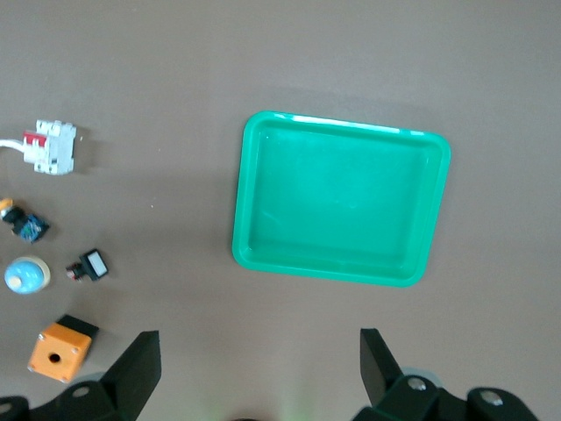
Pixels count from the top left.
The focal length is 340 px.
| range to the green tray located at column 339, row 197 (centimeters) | 57.9 |
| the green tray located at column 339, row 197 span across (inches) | 13.1 |
